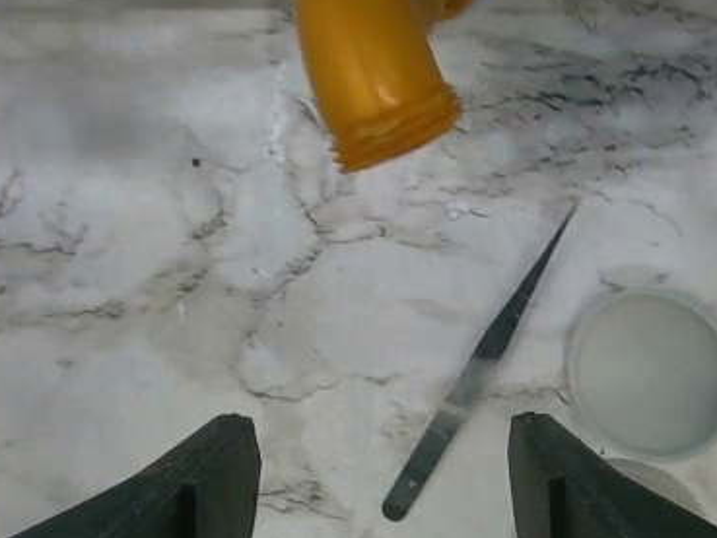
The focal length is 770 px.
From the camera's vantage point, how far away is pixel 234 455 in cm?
12.9

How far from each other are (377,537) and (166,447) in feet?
0.272

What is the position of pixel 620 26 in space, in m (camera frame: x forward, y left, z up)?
(0.227, -0.078, 0.072)

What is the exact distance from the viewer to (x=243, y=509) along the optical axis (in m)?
0.136

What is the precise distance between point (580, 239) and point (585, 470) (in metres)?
0.139

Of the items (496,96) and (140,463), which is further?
(140,463)

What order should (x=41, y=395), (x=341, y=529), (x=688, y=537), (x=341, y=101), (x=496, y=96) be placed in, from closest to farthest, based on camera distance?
(x=688, y=537) → (x=341, y=101) → (x=496, y=96) → (x=341, y=529) → (x=41, y=395)

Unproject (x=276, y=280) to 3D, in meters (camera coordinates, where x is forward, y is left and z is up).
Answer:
(0.260, 0.027, -0.004)

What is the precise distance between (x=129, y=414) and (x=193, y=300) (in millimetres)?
50

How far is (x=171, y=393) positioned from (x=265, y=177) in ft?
0.275

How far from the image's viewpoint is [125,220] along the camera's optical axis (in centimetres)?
27.2

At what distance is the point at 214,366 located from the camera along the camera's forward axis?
0.269 meters

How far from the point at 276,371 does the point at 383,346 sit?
39mm

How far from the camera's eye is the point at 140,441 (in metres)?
0.278

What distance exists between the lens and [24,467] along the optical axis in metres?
0.292

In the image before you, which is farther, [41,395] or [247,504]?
[41,395]

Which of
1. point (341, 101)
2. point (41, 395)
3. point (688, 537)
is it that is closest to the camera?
point (688, 537)

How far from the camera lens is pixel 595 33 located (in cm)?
22.9

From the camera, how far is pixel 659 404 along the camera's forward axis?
0.231m

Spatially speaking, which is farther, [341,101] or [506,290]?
[506,290]

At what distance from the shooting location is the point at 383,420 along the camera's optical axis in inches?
10.03

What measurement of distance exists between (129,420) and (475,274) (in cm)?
13.6

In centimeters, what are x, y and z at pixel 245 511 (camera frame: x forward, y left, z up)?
(13.8, 2.1, -4.5)
